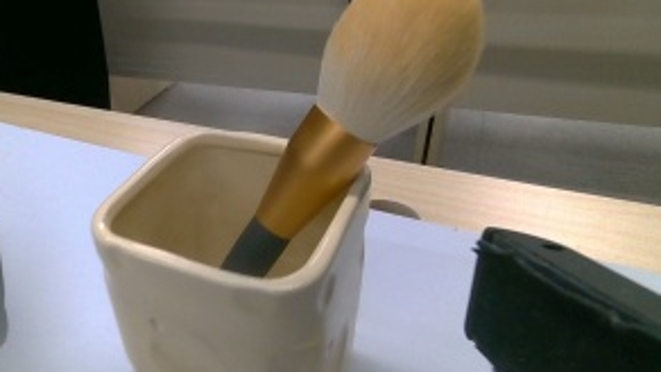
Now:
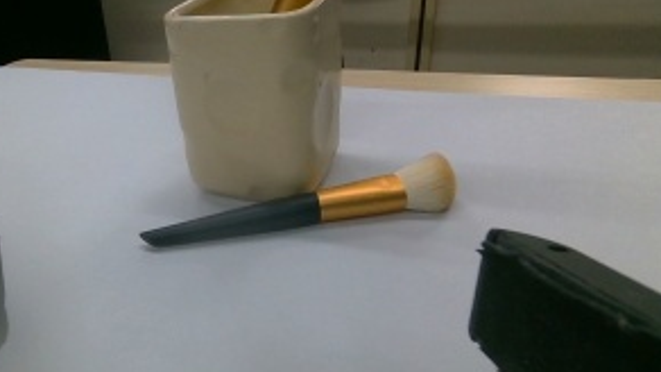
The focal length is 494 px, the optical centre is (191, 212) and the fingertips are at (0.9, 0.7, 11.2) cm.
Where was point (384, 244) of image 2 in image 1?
out of view
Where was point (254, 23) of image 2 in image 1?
[227, 291]
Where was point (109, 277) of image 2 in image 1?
out of view
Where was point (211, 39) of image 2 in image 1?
[160, 286]
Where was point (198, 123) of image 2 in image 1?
[145, 363]
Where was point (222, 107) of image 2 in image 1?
[179, 364]
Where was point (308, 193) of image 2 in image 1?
out of view
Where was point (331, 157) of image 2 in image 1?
out of view
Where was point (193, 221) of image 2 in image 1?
out of view
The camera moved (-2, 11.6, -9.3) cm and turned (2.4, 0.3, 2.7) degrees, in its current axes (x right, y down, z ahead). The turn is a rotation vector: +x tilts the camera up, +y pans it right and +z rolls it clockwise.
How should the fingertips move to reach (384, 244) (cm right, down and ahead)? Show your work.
Same point in image 1: out of view, so can't triangulate
Depth ≈ 24.8 cm
Right of the camera = (x - centre x) * depth / focal length = (384 - 191) * 24.8 / 494 = 9.7 cm
Down from the camera = (y - centre y) * depth / focal length = (244 - 212) * 24.8 / 494 = 1.6 cm
Offset = (right, down, depth) - fingertips = (9.7, 1.6, 24.8) - (0.9, 0.7, 11.2) = (8.8, 0.9, 13.6) cm
Would the fingertips close on that exact spot? no
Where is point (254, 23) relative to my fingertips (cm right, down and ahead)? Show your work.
Same point in image 1: (227, 291)
Lens distortion: small
With the camera's turn undone = (227, 291) rotated by (-2.4, -0.3, -2.7) degrees = (229, 311)
Disparity in y = 311 - 23 = 288 px
Pixels from centre = 311 - 212 = 99 px
Depth = (focal length * move down - pixels from centre * move ahead) / disparity = (494 * 11.6 - 99 * (-9.3)) / 288 = (5730.4 - (-920.7)) / 288 = 6651.1 / 288 = 23.1 cm
Right of the camera = (x - centre x) * depth / focal length = (254 - 191) * 23.1 / 494 = 2.9 cm
Down from the camera = (y - centre y) * depth / focal length = (23 - 212) * 23.1 / 494 = -8.8 cm
Offset = (right, down, depth) - fingertips = (2.9, -8.8, 23.1) - (0.9, 0.7, 11.2) = (2.0, -9.5, 11.9) cm
Would the fingertips close on that exact spot? no
